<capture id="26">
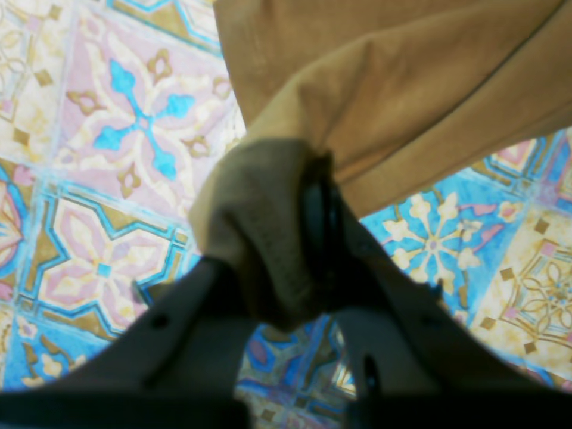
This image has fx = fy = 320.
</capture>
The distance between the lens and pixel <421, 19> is 16cm.
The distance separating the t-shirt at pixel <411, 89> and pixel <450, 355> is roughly 15cm.
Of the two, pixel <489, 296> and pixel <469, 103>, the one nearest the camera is pixel <469, 103>.
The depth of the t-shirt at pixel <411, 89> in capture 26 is 16cm.
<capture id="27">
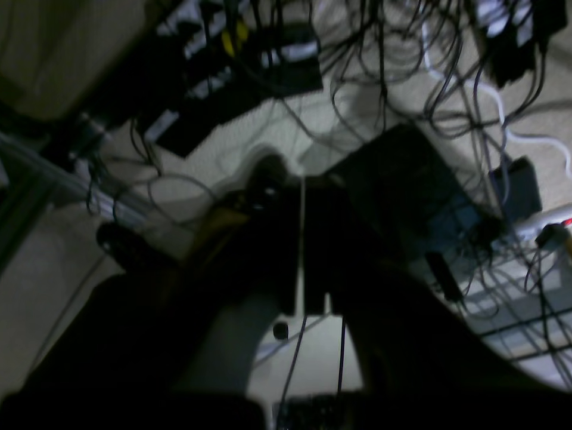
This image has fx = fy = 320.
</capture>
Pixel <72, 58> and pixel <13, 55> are 4cm apart.
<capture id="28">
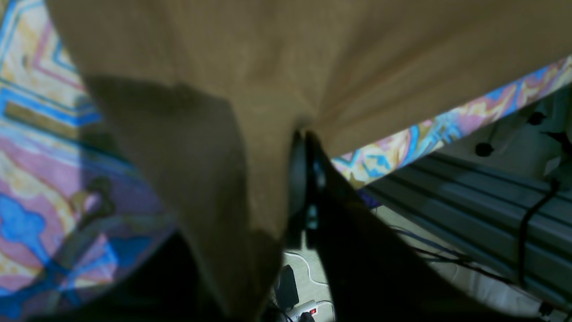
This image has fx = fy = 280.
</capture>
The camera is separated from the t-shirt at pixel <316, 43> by 11cm.
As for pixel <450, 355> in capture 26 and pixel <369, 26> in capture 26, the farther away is pixel <369, 26> in capture 26.
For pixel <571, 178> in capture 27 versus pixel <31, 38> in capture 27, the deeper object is pixel <571, 178> in capture 27.
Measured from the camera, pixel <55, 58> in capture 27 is 23cm away.
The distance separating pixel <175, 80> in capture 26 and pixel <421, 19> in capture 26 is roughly 13cm.
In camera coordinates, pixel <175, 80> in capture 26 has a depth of 18cm.
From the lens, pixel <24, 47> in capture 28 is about 8cm away.
